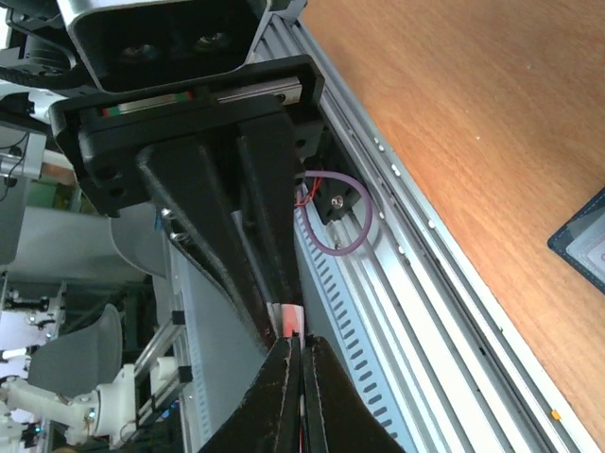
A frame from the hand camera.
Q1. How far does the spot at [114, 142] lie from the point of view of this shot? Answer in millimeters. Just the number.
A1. 119

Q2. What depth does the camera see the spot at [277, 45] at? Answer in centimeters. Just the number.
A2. 60.7

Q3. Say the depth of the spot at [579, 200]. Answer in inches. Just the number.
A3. 9.5

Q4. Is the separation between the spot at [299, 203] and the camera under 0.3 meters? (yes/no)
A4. No.

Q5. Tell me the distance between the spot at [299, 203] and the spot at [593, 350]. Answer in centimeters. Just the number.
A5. 31.3

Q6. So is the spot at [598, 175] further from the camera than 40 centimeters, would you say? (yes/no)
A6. No.

